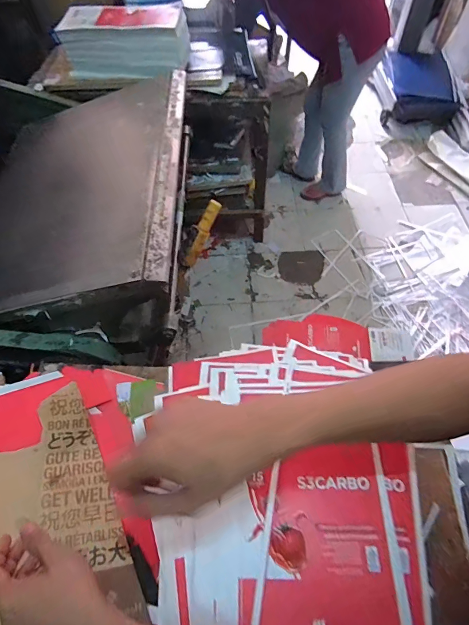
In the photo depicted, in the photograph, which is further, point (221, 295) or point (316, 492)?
point (221, 295)

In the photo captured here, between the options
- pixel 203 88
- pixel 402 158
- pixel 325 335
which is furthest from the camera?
pixel 402 158

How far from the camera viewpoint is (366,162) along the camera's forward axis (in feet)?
7.589

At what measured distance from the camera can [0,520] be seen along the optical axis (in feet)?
1.611

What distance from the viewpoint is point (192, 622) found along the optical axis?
35.8 centimetres

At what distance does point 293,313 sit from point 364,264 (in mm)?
495

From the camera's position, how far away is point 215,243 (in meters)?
1.968

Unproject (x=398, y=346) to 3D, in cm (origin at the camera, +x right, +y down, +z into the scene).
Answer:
(47.9, 9.8, 103.4)

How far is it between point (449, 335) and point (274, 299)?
32.78 inches

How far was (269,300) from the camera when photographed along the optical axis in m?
1.791

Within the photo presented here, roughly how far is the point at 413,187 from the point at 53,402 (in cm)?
235.0

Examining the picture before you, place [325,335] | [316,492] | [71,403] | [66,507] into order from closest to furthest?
[316,492] → [66,507] → [71,403] → [325,335]

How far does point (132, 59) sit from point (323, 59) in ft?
3.330

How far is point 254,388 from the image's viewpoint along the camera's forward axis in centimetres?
45.0

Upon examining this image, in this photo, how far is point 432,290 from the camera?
1778 mm

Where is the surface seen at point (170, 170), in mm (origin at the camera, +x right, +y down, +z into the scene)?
(-155, -345, 855)

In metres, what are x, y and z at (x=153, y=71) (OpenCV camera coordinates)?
(-0.300, -0.895, 1.314)

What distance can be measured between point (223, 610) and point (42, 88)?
1739 mm

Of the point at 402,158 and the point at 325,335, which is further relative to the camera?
the point at 402,158

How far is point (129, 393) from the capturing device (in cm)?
64.8

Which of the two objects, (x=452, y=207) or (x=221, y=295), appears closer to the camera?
(x=221, y=295)

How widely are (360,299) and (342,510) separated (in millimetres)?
1501

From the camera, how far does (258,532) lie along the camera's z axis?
1.212 feet
